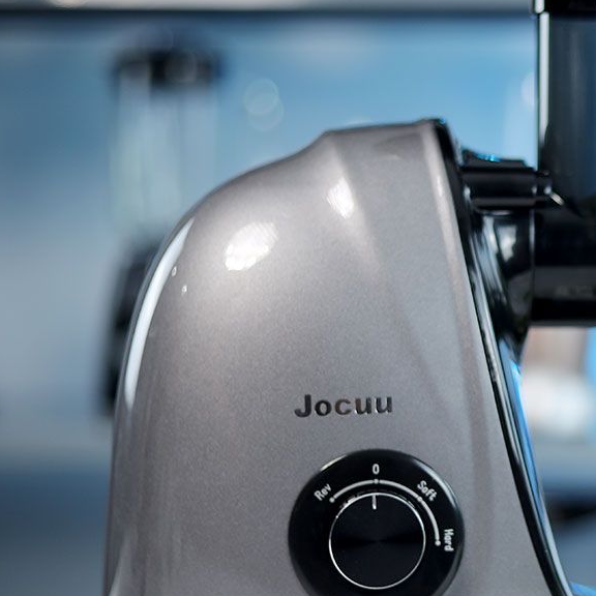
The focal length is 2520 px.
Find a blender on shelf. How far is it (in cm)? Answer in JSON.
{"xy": [154, 162], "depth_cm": 249.8}
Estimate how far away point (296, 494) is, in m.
1.050
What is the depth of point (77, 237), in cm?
262.1
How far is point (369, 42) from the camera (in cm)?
259.1
